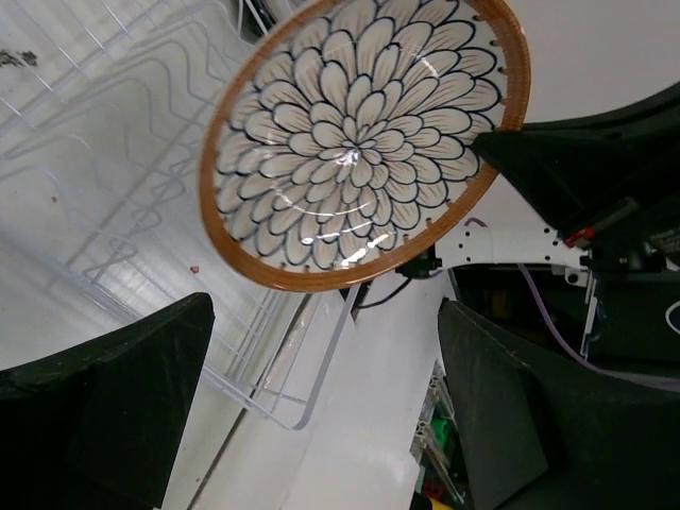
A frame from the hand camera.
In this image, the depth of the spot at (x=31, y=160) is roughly 30.8 cm.
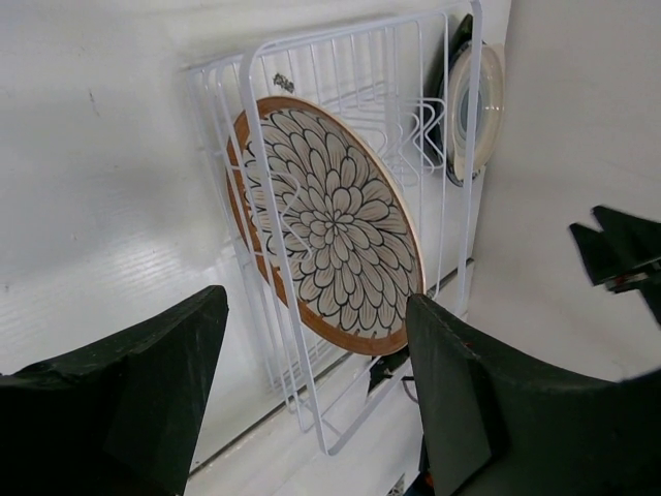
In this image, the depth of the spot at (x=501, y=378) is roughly 6.9 cm.
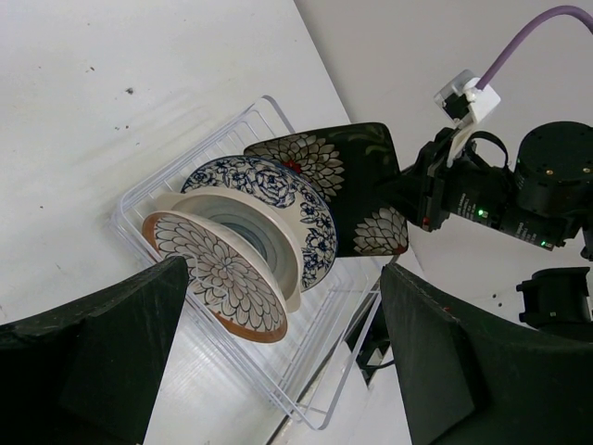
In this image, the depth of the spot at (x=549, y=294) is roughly 50.5 cm.
